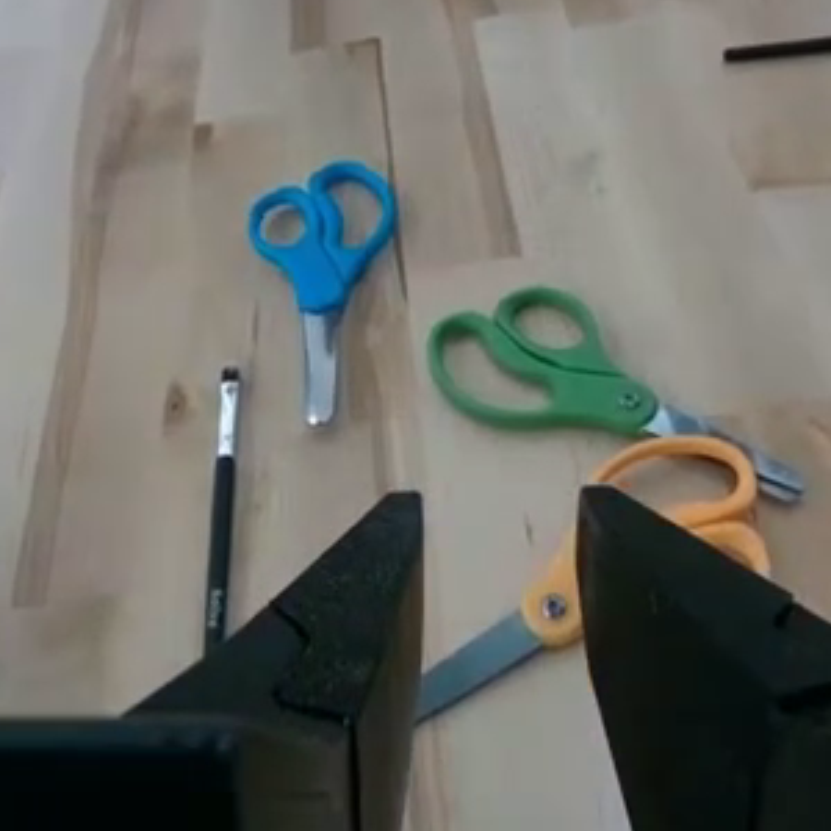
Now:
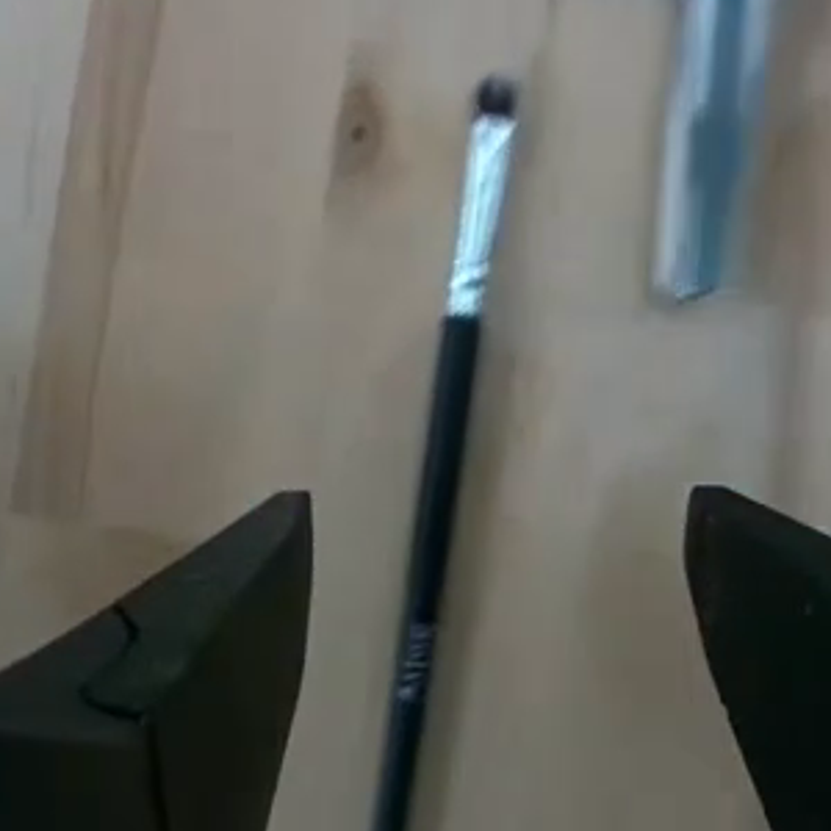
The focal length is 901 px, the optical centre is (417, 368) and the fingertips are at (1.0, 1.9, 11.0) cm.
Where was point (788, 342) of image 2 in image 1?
[374, 432]
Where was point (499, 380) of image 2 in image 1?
[246, 485]
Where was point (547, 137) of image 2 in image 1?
[256, 387]
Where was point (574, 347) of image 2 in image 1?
[280, 461]
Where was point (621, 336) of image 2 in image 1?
[299, 451]
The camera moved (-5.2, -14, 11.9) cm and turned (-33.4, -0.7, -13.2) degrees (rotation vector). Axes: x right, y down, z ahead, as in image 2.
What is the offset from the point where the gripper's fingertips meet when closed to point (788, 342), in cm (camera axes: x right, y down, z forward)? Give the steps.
Same point in image 1: (374, 432)
Lens distortion: small
Without the rotation = (374, 432) rotated by (33.4, 0.7, 13.2) degrees = (432, -146)
Disparity in y = -146 − 342 = -488 px
Pixels from centre = -146 − 368 = -514 px
Depth = (focal length × move down − pixels from centre × move ahead) / disparity = (901 × (-14) − (-514) × 11.9) / (-488) = (-12614 − (-6116.6)) / (-488) = -6497.4 / (-488) = 13.3 cm
Right of the camera = (x − centre x) × depth / focal length = (788 − 417) × 13.3 / 901 = 5.5 cm
Down from the camera = (y − centre y) × depth / focal length = (342 − 368) × 13.3 / 901 = -0.4 cm
Offset = (right, down, depth) − fingertips = (5.5, -0.4, 13.3) − (1.0, 1.9, 11.0) = (4.5, -2.3, 2.3) cm
If I closed now, would that point be between the fingertips? no
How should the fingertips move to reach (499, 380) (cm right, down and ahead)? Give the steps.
Same point in image 1: (246, 485)
Lens distortion: small
Without the rotation = (246, 485) rotated by (33.4, 0.7, 13.2) degrees = (280, -115)
Disparity in y = -115 − 380 = -495 px
Pixels from centre = -115 − 368 = -483 px
Depth = (focal length × move down − pixels from centre × move ahead) / disparity = (901 × (-14) − (-483) × 11.9) / (-495) = (-12614 − (-5747.7)) / (-495) = -6866.3 / (-495) = 13.9 cm
Right of the camera = (x − centre x) × depth / focal length = (499 − 417) × 13.9 / 901 = 1.3 cm
Down from the camera = (y − centre y) × depth / focal length = (380 − 368) × 13.9 / 901 = 0.2 cm
Offset = (right, down, depth) − fingertips = (1.3, 0.2, 13.9) − (1.0, 1.9, 11.0) = (0.3, -1.7, 2.9) cm
If I closed now, would that point be between the fingertips? no
